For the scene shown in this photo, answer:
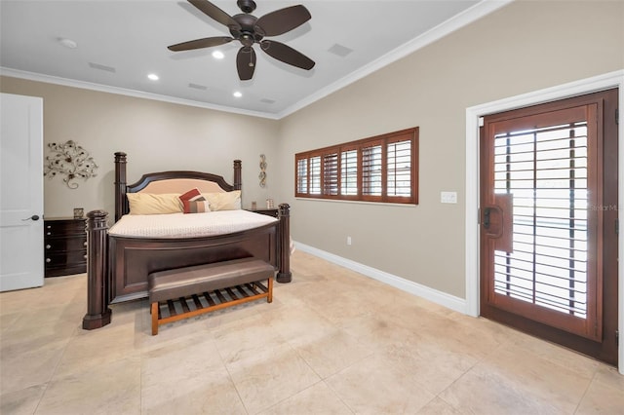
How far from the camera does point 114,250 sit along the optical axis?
250 centimetres

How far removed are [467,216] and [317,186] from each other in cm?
282

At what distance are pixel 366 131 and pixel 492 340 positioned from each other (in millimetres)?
2881

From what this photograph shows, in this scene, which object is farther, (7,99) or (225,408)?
(7,99)

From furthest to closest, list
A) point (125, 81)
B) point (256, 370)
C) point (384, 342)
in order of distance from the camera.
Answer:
point (125, 81), point (384, 342), point (256, 370)

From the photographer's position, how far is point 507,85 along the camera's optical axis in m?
2.32

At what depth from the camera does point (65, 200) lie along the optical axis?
4.23m

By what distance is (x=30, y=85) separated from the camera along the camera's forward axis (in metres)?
3.98

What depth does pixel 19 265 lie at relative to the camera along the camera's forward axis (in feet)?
10.5

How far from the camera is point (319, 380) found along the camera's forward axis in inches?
67.2

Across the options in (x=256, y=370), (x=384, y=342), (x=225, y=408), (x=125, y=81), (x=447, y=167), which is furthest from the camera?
(x=125, y=81)

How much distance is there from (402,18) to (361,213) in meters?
2.42

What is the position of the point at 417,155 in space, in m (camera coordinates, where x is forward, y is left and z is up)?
(3.10, -1.27, 0.63)

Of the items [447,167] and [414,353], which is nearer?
[414,353]

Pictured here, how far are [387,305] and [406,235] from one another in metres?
0.92

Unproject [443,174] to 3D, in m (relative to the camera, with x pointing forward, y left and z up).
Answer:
(2.85, -1.45, 0.36)

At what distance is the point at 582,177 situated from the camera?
1.96m

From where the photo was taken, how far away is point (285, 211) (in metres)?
3.47

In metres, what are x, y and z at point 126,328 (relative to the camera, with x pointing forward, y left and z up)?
(2.36, 1.70, -1.11)

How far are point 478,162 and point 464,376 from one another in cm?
189

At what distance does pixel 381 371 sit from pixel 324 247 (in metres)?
2.98

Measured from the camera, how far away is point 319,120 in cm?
480

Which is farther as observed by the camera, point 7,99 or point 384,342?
point 7,99
